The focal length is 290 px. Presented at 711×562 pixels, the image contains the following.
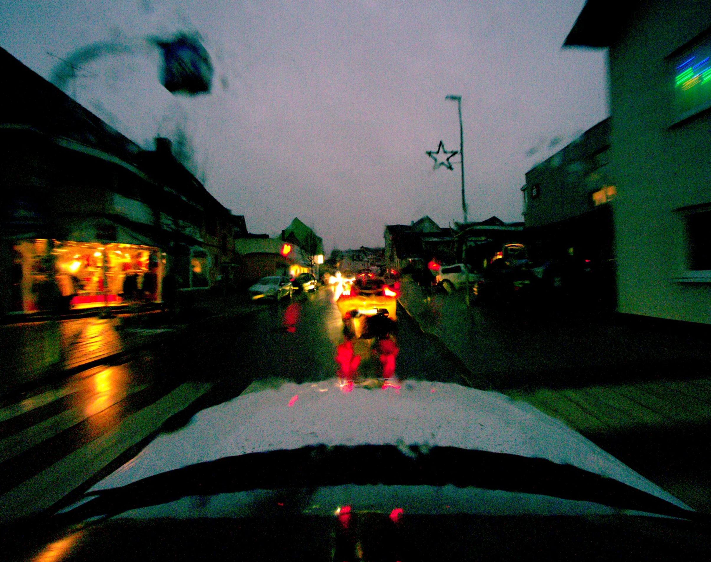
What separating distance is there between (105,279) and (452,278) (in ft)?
61.8

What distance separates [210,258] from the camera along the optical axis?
22.0 meters

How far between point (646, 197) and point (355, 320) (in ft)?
22.0

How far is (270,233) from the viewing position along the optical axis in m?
27.6

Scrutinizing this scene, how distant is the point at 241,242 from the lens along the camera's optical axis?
27.4 m

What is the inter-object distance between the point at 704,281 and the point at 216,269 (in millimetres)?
25064

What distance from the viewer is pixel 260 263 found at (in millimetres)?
27841

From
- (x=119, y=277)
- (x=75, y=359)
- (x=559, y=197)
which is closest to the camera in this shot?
(x=75, y=359)

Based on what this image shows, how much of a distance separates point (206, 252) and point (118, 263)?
18.9ft

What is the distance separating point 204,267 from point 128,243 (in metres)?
6.76

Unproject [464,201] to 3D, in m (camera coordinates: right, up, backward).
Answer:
(4.36, 3.10, -11.13)

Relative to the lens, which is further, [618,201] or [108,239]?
[108,239]

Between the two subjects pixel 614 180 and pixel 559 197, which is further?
pixel 559 197

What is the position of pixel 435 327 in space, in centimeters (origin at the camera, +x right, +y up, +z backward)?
(210, -118, -741)

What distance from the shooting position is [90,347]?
6.56m

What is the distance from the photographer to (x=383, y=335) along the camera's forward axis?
7.63 m

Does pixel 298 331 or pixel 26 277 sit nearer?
pixel 298 331

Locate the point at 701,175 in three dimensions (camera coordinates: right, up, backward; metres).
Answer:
(5.72, 1.71, -4.48)

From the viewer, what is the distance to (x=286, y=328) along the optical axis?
25.9 feet

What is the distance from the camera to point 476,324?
745 cm

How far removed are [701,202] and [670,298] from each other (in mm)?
1684

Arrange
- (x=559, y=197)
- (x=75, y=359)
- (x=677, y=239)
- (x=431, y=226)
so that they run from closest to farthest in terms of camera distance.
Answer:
(x=677, y=239) → (x=75, y=359) → (x=559, y=197) → (x=431, y=226)

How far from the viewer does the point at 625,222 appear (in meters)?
5.80
